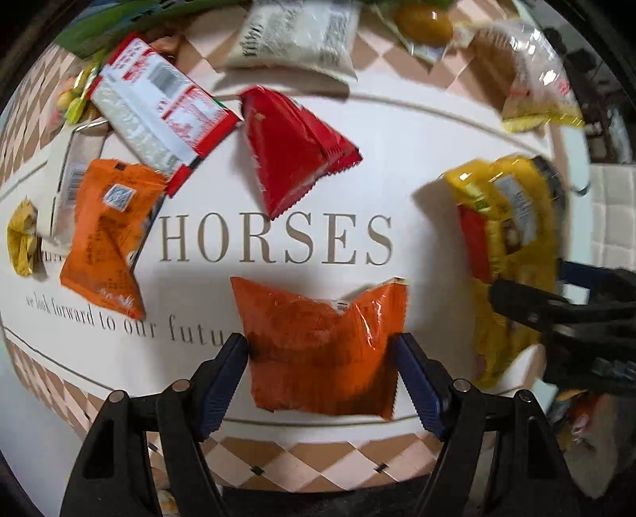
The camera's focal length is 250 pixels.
From the viewpoint of this photo, the red-and-white wrapper at column 158, row 107 is 11.1 cm away.
In camera coordinates, the red foil packet at column 289, row 151 has a depth of 10.0 cm.
Measured from the camera, pixel column 189, row 242 sits behind the crinkled orange foil snack packet at column 322, row 341 by 2.9 cm.
Measured point to point, the crinkled orange foil snack packet at column 322, row 341 and the red foil packet at column 289, row 151 are 8.5 cm apart.
